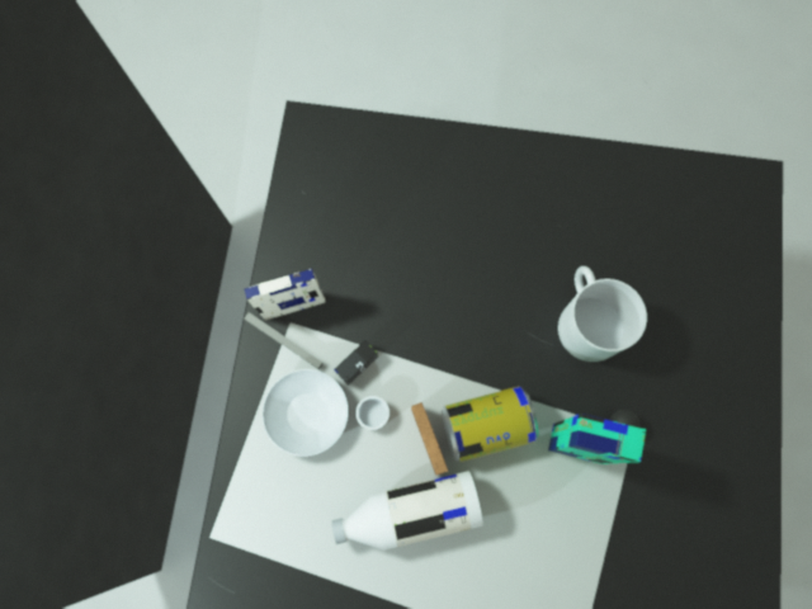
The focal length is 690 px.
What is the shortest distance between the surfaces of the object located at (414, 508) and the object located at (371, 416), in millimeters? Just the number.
80
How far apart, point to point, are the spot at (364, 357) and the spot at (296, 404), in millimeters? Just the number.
115
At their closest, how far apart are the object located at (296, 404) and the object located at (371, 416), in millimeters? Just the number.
12
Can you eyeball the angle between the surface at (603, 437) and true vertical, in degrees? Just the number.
90
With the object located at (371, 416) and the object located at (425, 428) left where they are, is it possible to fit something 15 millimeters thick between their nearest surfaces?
Yes.
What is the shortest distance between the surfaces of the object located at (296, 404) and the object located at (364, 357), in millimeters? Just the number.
9
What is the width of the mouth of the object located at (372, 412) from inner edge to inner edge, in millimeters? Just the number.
39
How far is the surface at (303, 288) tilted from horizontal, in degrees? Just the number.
89
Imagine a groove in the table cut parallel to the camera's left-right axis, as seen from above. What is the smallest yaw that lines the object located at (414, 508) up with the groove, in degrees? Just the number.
13
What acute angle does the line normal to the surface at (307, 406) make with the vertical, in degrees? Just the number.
0
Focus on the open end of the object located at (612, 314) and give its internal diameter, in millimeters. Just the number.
90
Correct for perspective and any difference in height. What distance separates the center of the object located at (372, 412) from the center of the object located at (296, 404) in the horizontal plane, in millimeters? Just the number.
89
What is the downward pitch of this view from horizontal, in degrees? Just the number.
76
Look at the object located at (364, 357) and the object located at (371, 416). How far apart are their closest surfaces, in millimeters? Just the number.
30
